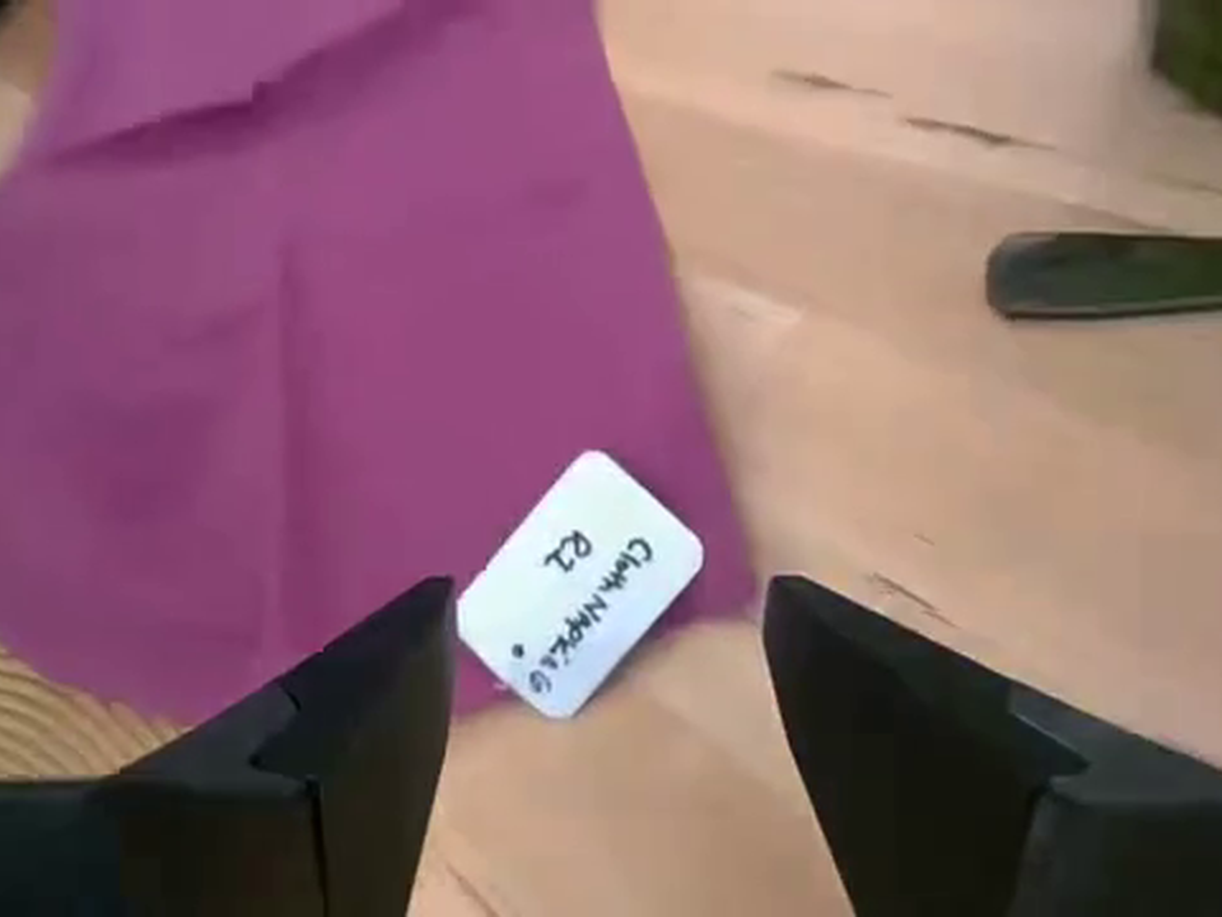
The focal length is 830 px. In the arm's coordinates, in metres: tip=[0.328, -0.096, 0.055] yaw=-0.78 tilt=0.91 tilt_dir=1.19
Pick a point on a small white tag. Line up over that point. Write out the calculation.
Small white tag: pixel (576, 587)
Going straight down, the gripper lands at: (721, 681)
Error right in the picture ≈ -0.024 m
Error up in the picture ≈ 0.019 m
Picture right, in the arm's axes = (cos(yaw), sin(yaw)) = (cos(-0.78), sin(-0.78)) = (0.711, -0.703)
Picture up, in the arm's axes = (-sin(yaw), cos(yaw)) = (0.703, 0.711)
Move = error right × picture right + error up × picture up = -0.024 × (0.711, -0.703) + 0.019 × (0.703, 0.711) = (-0.004, 0.030) m
Target = tip + move = (0.328, -0.096) + (-0.004, 0.030) = (0.324, -0.066) m
Distance to move = √((-0.004)² + 0.030²) = 0.030 m
Already lined up (within 0.02 m)? 0.030 ≥ 0.02, so no
